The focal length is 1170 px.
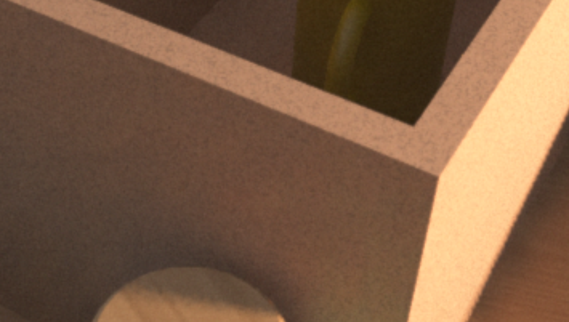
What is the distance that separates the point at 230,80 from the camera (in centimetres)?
31.5

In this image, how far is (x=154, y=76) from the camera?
324 mm

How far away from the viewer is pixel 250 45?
0.58 metres

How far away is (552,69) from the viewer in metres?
0.40

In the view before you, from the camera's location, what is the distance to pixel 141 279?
353 mm
